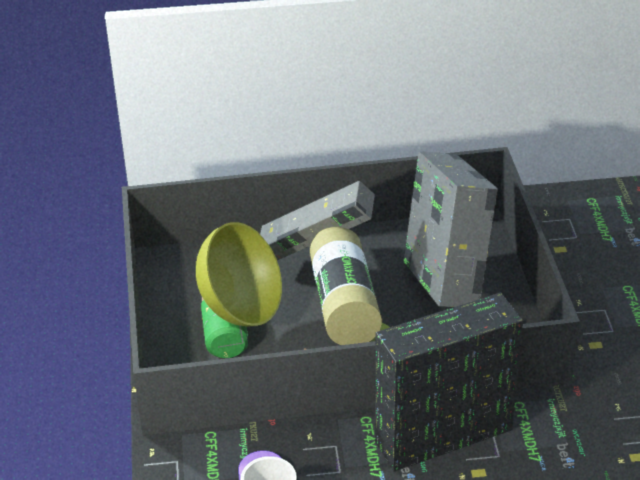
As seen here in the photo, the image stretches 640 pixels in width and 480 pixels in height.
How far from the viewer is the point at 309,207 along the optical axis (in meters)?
2.097

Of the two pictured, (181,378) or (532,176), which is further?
(532,176)

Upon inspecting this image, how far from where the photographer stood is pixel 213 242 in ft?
6.611

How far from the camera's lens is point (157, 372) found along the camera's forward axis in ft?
6.095

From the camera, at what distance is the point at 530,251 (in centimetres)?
210.8

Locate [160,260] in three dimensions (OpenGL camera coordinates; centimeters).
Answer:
(-24.8, -3.2, -220.2)

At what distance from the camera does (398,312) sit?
2102 mm

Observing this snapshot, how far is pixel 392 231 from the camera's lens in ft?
7.363

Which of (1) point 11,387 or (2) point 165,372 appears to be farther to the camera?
(1) point 11,387

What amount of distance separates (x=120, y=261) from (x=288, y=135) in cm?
117.3

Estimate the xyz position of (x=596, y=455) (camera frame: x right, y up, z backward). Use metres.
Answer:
(0.368, -0.287, -1.887)

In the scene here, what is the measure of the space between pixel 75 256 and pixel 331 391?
1.771 meters

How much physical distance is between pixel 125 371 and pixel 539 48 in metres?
1.326

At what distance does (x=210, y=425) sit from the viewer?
6.355ft

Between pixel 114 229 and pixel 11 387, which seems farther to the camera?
pixel 114 229

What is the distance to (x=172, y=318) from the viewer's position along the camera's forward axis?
210.1cm

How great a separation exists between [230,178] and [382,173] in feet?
0.776
